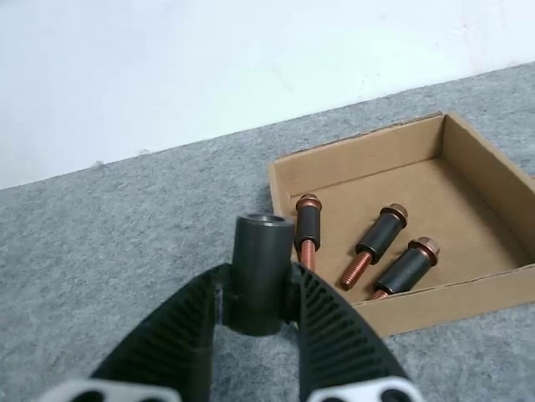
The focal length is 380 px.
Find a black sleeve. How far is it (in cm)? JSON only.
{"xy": [261, 251], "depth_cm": 12.2}
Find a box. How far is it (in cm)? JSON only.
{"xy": [493, 180], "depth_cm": 25.4}
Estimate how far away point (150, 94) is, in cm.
42.7
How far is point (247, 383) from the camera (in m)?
0.210
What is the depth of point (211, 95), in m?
0.431
